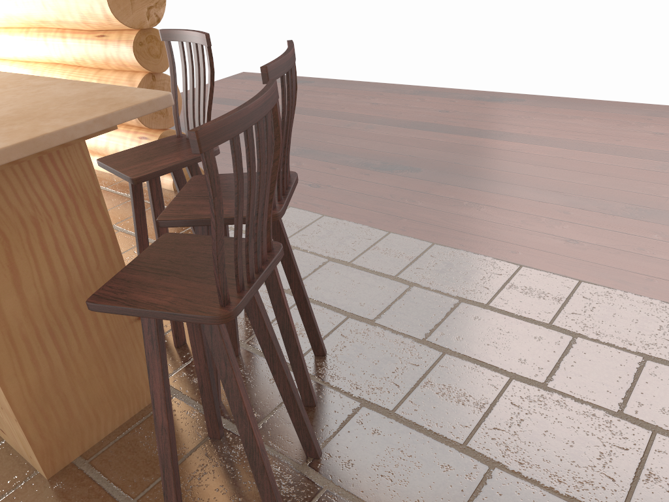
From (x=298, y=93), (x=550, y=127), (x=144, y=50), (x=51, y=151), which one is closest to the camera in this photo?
(x=51, y=151)

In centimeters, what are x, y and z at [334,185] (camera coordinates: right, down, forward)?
(0, -48, 422)

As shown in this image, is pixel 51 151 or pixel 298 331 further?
pixel 298 331

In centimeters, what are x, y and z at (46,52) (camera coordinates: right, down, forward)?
(-228, -157, 458)

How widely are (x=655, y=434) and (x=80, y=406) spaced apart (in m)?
2.06

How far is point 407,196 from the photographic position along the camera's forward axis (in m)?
3.92

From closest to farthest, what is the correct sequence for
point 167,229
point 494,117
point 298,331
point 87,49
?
1. point 167,229
2. point 298,331
3. point 87,49
4. point 494,117

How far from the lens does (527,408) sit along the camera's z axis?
7.12ft

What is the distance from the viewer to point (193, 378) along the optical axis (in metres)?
2.51

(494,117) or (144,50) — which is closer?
(144,50)

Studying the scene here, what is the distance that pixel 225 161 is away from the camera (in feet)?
16.1

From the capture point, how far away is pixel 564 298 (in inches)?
108

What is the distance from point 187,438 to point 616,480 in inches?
59.4

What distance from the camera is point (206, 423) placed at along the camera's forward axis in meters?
2.15

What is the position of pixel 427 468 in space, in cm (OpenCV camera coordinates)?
(32, 74, 198)

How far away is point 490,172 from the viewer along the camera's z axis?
4.14 metres

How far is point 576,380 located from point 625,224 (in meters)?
1.40

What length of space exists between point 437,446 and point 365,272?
1236mm

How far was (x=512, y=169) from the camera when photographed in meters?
4.14

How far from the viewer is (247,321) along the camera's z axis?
112 inches

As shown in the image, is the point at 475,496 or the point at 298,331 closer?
the point at 475,496

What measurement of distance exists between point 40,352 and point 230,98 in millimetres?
5309

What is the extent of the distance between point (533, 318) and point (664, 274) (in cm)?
75
